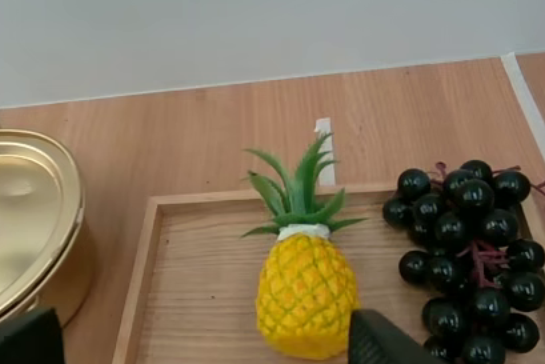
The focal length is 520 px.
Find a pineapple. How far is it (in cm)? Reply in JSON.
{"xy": [308, 287], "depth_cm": 26.6}
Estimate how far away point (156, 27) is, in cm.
43.6
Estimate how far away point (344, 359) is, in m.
0.298
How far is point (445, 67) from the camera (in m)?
0.451
